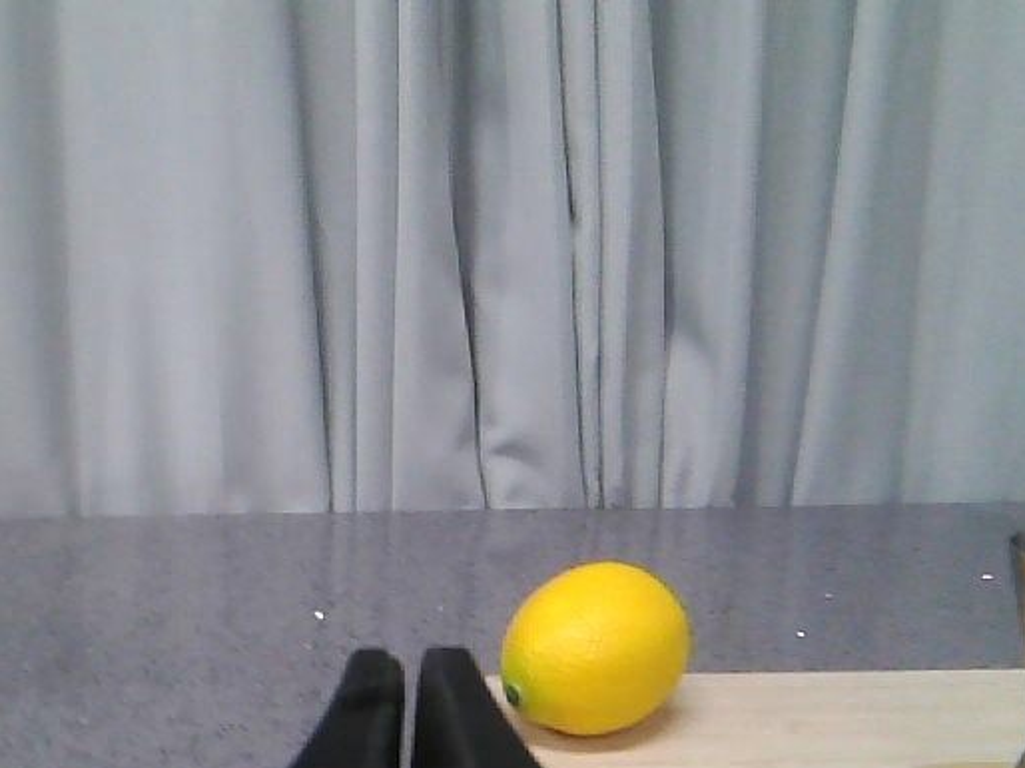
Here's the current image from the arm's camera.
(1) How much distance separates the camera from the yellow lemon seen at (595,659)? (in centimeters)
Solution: 38.2 centimeters
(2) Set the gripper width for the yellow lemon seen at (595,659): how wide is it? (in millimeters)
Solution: 71 millimeters
